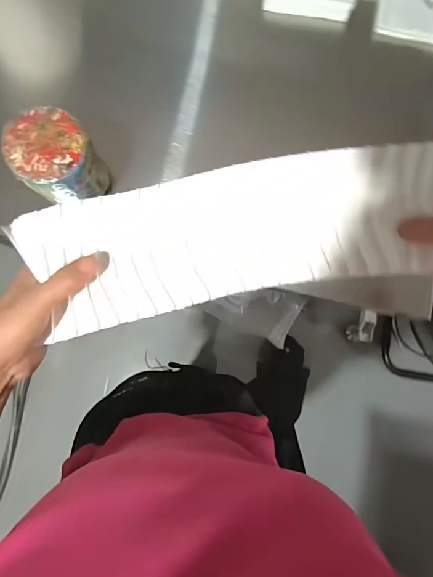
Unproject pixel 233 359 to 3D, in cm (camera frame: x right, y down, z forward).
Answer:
(5.8, 23.9, 133.0)

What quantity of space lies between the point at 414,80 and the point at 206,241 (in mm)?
452

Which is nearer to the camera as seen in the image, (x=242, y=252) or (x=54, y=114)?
(x=242, y=252)

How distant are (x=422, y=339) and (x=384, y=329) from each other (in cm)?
13.7

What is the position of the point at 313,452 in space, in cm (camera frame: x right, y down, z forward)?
(34.2, 57.6, 137.5)

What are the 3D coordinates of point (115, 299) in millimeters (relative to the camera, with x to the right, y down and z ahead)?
(-87, 9, 339)

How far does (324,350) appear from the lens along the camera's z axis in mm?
1398

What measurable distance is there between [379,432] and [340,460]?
16.6cm

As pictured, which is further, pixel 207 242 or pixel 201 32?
pixel 201 32

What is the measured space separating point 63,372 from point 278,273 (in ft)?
4.032

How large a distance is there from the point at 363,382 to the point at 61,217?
126.9 cm

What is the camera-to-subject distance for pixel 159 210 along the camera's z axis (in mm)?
335

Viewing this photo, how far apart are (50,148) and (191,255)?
198 millimetres

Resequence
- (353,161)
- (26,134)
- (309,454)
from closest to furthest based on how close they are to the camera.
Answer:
(353,161), (26,134), (309,454)

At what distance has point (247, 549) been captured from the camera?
20.5 cm

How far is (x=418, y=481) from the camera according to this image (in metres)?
1.195

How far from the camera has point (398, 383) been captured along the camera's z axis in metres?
1.280

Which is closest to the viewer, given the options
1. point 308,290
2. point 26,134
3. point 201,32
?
point 26,134

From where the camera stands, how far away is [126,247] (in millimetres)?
337

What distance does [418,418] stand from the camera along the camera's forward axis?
122.7 cm

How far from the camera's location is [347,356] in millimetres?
1376

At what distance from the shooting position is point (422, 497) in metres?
1.177

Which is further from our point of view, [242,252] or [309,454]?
[309,454]
